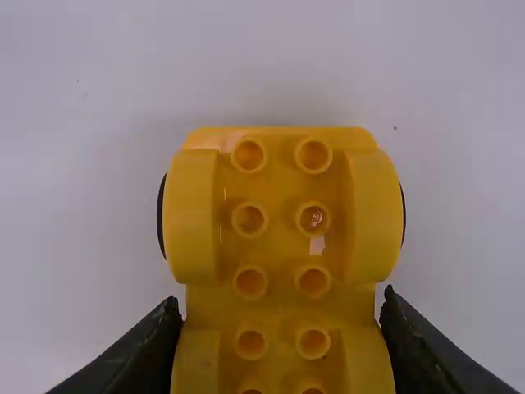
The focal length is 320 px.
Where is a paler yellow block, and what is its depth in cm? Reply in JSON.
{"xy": [283, 217], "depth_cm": 7.7}
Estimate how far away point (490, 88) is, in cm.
10.4
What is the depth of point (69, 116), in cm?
11.9
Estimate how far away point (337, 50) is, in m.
0.106
